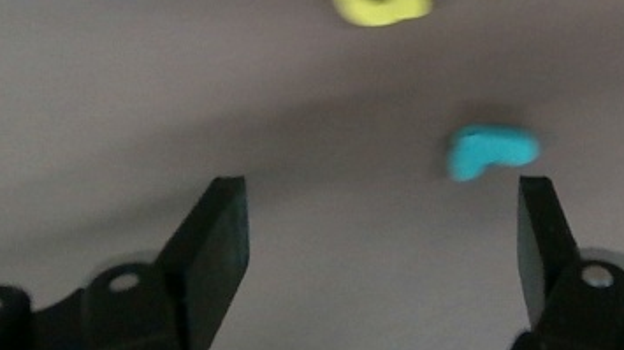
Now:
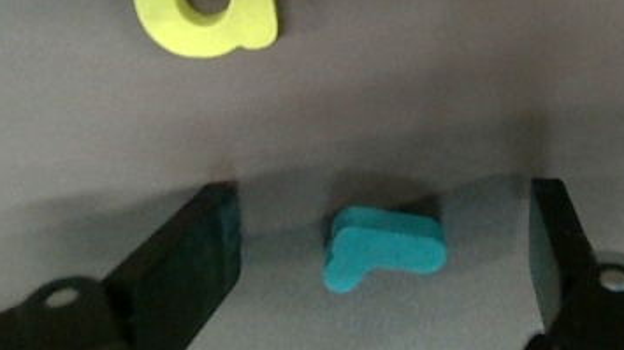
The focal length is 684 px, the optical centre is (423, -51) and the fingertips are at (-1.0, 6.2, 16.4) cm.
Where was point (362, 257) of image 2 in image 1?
[479, 155]
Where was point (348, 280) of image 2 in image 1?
[470, 171]
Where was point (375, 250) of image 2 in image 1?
[487, 151]
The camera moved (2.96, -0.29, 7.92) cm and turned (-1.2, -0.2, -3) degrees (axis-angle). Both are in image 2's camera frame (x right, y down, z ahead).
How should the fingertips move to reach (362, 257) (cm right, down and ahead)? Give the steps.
Same point in image 1: (479, 155)
Lens distortion: small
With the camera's turn undone = (479, 155) rotated by (1.2, 0.2, 3) degrees = (471, 142)
Disparity in y = 142 - 257 = -115 px
Pixels from centre = 142 - (-51) = 193 px
Depth = (focal length × move down - pixels from centre × move ahead) / disparity = (684 × (-0.29) - 193 × 7.92) / (-115) = (-198.36 - 1528.56) / (-115) = -1726.92 / (-115) = 15.0 cm
Right of the camera = (x - centre x) × depth / focal length = (362 - 423) × 15.0 / 684 = -1.3 cm
Down from the camera = (y - centre y) × depth / focal length = (257 - (-51)) × 15.0 / 684 = 6.8 cm
From the fingertips = (right, down, depth) - fingertips = (-1.3, 6.8, 15.0) - (-1.0, 6.2, 16.4) = (-0.3, 0.6, -1.4) cm
Would closing now pinch that exact spot? yes
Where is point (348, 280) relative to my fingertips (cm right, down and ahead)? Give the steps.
Same point in image 1: (470, 171)
Lens distortion: small
With the camera's turn undone = (470, 171) rotated by (1.2, 0.2, 3) degrees = (461, 158)
Disparity in y = 158 - 280 = -122 px
Pixels from centre = 158 - (-51) = 209 px
Depth = (focal length × move down - pixels from centre × move ahead) / disparity = (684 × (-0.29) - 209 × 7.92) / (-122) = (-198.36 - 1655.28) / (-122) = -1853.64 / (-122) = 15.2 cm
Right of the camera = (x - centre x) × depth / focal length = (348 - 423) × 15.2 / 684 = -1.7 cm
Down from the camera = (y - centre y) × depth / focal length = (280 - (-51)) × 15.2 / 684 = 7.4 cm
From the fingertips = (right, down, depth) - fingertips = (-1.7, 7.4, 15.2) - (-1.0, 6.2, 16.4) = (-0.7, 1.2, -1.2) cm
Would closing now pinch that exact spot? maybe
